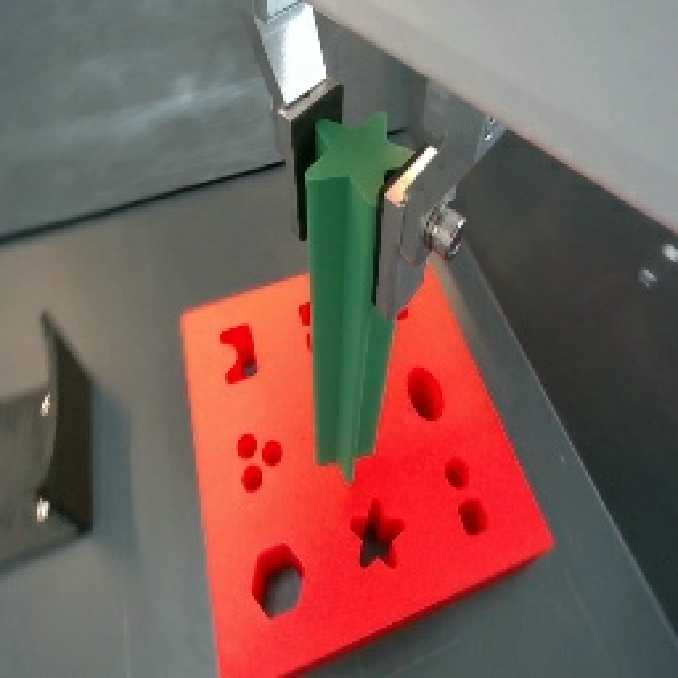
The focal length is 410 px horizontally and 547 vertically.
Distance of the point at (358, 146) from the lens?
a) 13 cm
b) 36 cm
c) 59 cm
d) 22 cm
a

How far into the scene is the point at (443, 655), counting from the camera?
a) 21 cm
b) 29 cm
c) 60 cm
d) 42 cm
b

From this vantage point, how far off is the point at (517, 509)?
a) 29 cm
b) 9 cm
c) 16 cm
a

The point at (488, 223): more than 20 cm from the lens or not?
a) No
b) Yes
b

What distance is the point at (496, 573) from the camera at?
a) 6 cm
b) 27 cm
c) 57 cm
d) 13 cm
b

